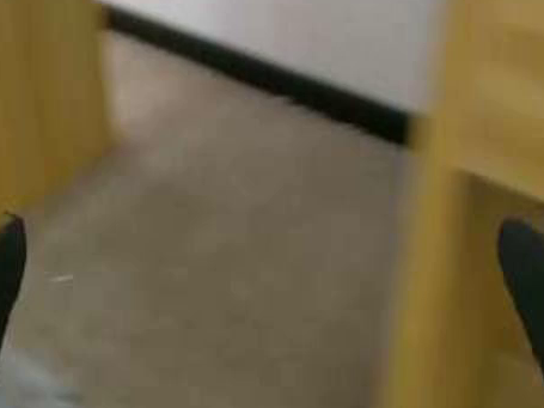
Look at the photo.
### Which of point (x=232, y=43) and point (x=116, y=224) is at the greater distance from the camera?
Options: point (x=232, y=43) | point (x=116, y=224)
point (x=232, y=43)

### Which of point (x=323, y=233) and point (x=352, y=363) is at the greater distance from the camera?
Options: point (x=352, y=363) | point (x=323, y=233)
point (x=323, y=233)

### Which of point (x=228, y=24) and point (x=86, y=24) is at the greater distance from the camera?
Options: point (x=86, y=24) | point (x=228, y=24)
point (x=228, y=24)

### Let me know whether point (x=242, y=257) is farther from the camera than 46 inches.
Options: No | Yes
No

